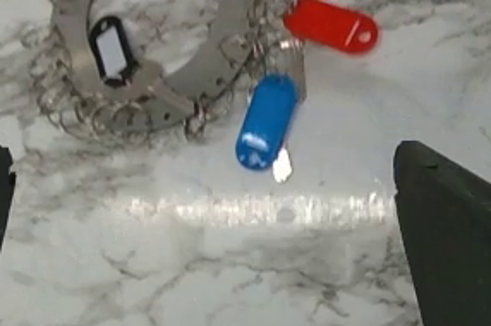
The estimated width of the red-headed key near 321,23 is 2.0 cm.
Taking its longest dimension, the blue-tagged key near 268,115 measures about 4.7 cm.
The estimated width of the blue-tagged key near 268,115 is 2.1 cm.
Based on the photo, the length of the red-headed key near 321,23 is estimated at 4.4 cm.
